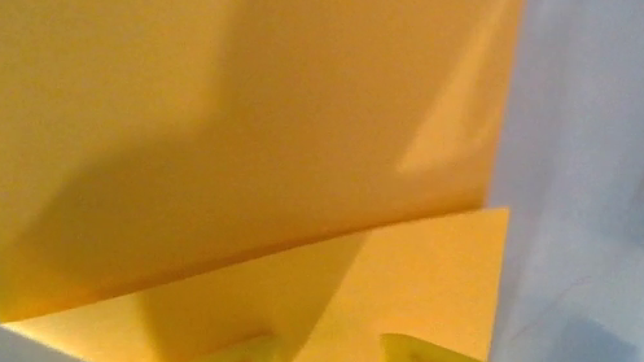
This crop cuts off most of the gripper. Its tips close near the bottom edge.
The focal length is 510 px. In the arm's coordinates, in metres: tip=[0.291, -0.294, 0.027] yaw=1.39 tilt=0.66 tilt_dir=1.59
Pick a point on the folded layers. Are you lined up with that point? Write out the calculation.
Folded layers: pixel (244, 55)
Going straight down, the gripper lands at: (304, 339)
Gap right in the image ≈ -0.009 m
Gap up in the image ≈ 0.055 m
Image right, in the arm's axes = (cos(yaw), sin(yaw)) = (cos(1.39), sin(1.39)) = (0.180, 0.984)
Image up, in the arm's axes = (-sin(yaw), cos(yaw)) = (-0.984, 0.180)
Move = gap right × image right + gap up × image up = -0.009 × (0.180, 0.984) + 0.055 × (-0.984, 0.180) = (-0.056, 0.001) m
Goal = tip + move = (0.291, -0.294) + (-0.056, 0.001) = (0.235, -0.293) m
Distance to move = √((-0.056)² + 0.001²) = 0.056 m
Lined up (within 0.02 m)? 0.056 ≥ 0.02, so no
